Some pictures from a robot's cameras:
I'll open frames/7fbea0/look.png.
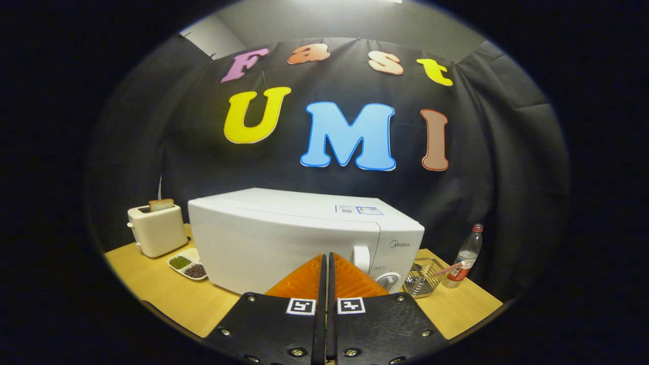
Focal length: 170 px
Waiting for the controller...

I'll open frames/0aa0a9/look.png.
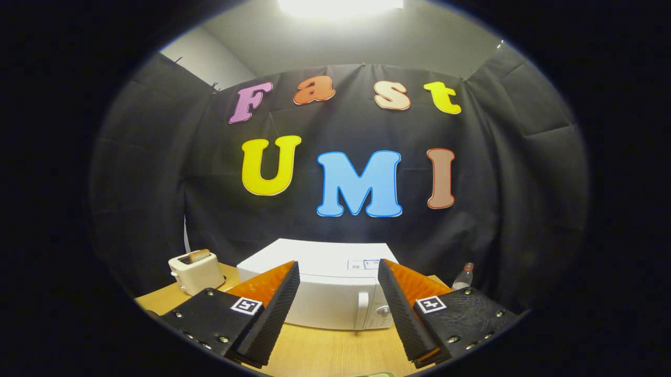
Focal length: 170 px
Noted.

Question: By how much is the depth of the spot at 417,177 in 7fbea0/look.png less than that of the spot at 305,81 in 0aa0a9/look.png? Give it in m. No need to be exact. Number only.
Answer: 0.18

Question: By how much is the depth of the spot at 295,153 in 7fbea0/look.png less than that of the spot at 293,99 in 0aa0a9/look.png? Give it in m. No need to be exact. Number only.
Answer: 0.16

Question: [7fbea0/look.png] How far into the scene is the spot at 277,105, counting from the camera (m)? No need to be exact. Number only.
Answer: 0.57

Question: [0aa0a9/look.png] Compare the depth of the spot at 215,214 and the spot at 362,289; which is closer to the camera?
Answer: spot at 362,289

